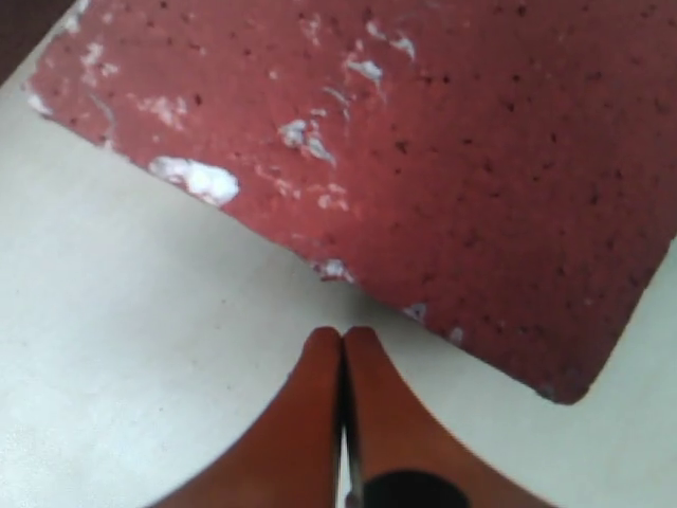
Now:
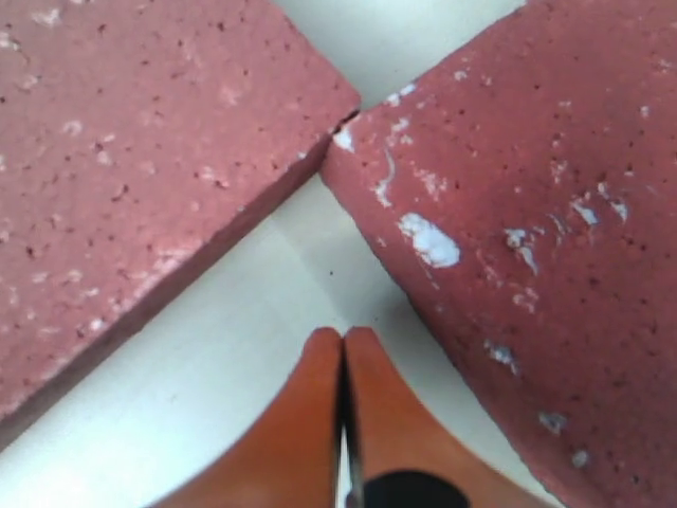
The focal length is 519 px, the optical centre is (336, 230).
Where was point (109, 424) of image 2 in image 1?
out of view
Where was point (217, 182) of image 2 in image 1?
out of view
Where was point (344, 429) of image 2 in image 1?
on the gripper
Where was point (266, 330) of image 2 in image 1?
[64, 173]
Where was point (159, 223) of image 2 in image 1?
out of view
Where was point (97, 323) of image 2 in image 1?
out of view
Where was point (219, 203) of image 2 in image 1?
out of view
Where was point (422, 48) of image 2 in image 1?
out of view
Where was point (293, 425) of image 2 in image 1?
on the gripper
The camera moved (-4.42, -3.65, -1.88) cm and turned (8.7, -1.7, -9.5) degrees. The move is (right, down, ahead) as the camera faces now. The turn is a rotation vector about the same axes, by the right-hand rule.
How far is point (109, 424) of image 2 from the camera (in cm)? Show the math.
In image 1: out of view, so can't triangulate
Depth by eye ≈ 15.4 cm
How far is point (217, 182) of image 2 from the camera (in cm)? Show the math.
In image 1: out of view, so can't triangulate
Depth by eye ≈ 12.0 cm
